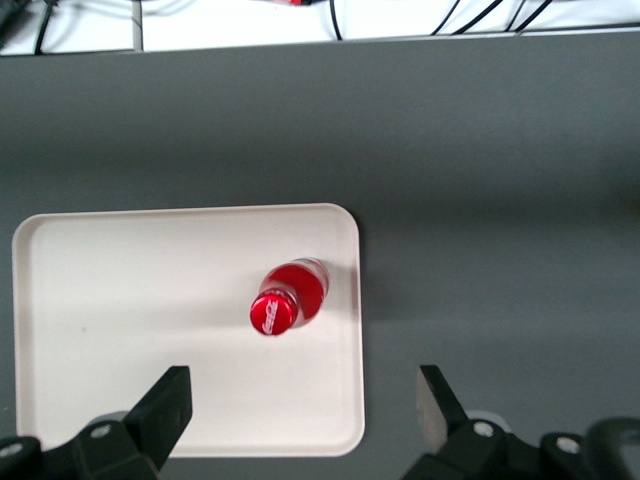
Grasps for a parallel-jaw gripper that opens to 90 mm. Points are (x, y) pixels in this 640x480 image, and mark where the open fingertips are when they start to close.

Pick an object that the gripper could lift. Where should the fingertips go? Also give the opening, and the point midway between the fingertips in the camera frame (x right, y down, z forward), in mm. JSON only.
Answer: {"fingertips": [[244, 294], [321, 303]], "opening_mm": 53, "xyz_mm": [-28, 40, 263]}

